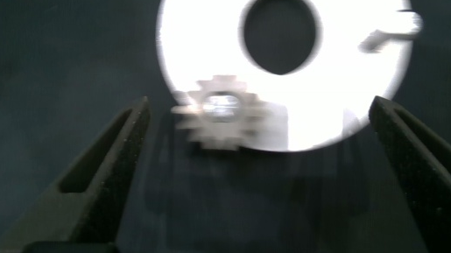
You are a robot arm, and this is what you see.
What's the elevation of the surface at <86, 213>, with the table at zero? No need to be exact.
Its height is 10 cm.

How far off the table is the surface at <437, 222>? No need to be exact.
It's 8 cm up.

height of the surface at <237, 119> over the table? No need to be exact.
Its height is 3 cm.

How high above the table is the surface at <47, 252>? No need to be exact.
It's 11 cm up.

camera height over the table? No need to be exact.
The camera is at 17 cm.

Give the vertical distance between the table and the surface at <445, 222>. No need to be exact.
It's 8 cm up.

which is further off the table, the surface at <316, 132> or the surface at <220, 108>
It's the surface at <220, 108>.

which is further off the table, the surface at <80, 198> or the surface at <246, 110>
It's the surface at <80, 198>.

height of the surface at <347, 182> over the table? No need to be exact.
Its height is 0 cm.

